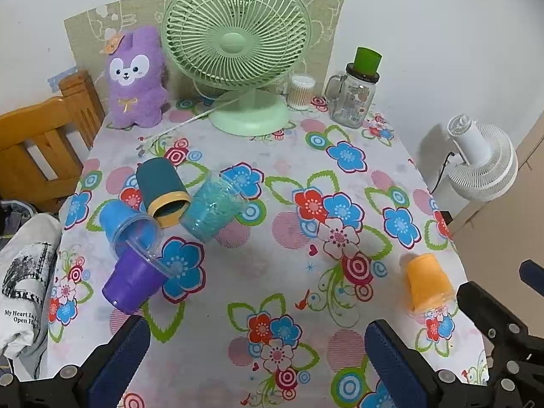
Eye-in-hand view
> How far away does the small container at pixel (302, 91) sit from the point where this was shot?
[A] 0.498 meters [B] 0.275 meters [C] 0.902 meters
[A] 0.498 meters
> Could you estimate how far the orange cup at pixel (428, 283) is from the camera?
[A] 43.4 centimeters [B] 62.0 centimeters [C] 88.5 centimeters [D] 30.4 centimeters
[D] 30.4 centimeters
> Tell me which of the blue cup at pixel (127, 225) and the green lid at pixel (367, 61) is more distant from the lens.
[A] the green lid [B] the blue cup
[A] the green lid
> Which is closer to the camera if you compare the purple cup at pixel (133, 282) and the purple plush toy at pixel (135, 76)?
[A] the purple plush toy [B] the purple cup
[B] the purple cup
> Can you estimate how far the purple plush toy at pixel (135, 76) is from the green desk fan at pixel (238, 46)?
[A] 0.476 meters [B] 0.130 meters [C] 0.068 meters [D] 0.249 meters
[D] 0.249 meters
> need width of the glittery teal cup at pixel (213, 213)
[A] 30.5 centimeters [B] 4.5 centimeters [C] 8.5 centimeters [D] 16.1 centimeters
[C] 8.5 centimeters
